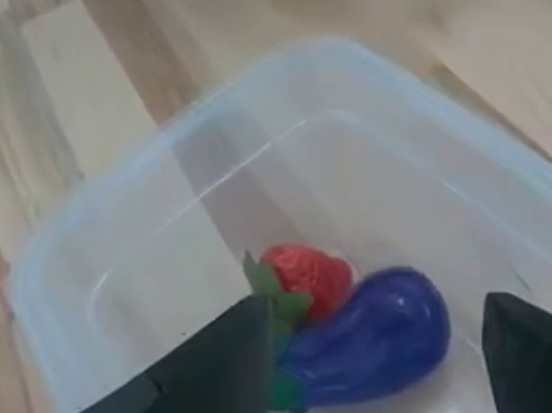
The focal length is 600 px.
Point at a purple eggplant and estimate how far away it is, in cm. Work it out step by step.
Position in the image: (358, 358)
Edge pixels: (284, 410), (439, 294)
Apparent size = √((439 - 284)² + (410 - 294)²) = 194 px
Real size ≈ 6.0 cm
Depth = focal length × real size / apparent size = 600 × 6.0 / 194 = 18.6 cm
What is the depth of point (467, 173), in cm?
17.0
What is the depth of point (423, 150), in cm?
18.5
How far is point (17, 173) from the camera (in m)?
0.31
